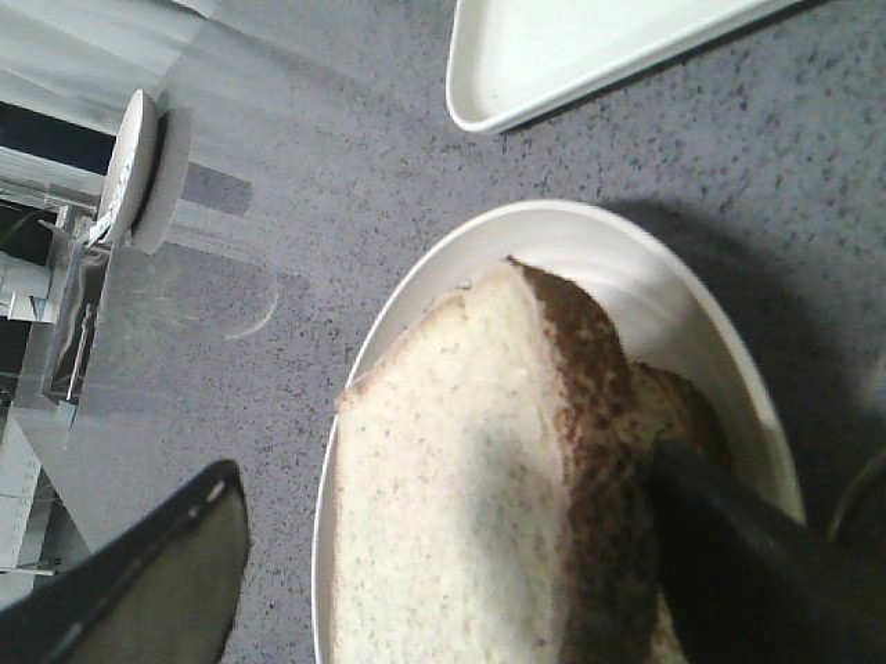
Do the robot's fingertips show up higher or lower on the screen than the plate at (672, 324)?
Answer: lower
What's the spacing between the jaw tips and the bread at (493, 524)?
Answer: 0.009 m
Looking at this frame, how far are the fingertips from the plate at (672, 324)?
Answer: 0.082 m
